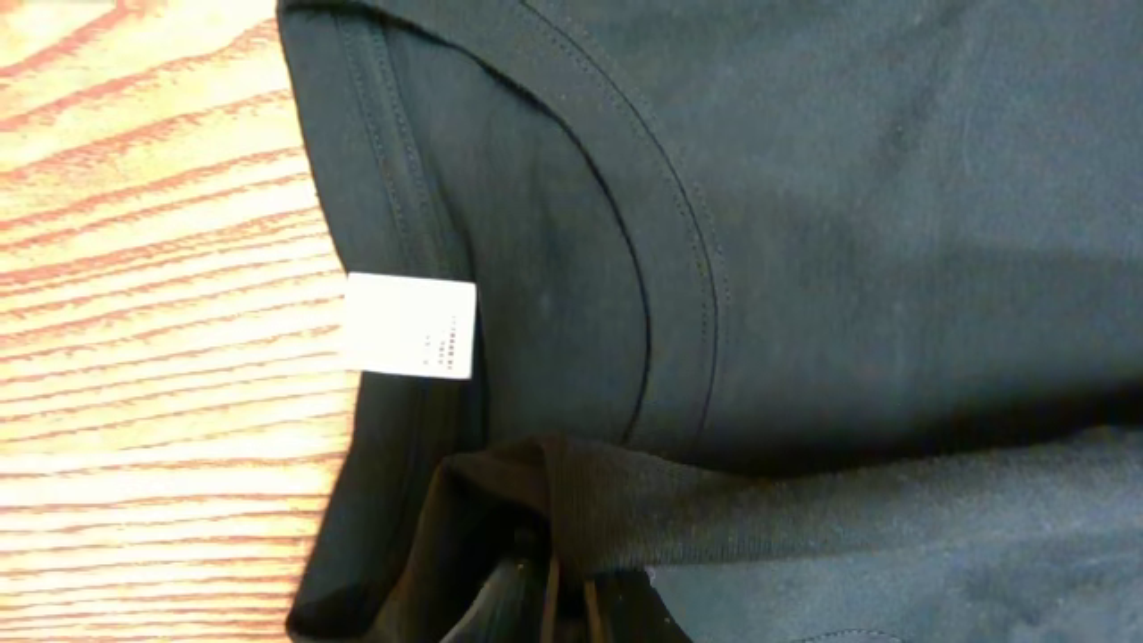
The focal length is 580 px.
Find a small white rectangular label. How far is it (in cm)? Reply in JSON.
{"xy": [413, 325], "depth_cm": 15.8}
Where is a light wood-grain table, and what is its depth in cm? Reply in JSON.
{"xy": [145, 304], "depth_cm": 15.6}
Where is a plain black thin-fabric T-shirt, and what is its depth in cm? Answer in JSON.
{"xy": [858, 215], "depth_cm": 17.0}
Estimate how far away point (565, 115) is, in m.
0.163
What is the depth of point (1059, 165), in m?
0.176
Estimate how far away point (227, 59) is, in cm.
15.5
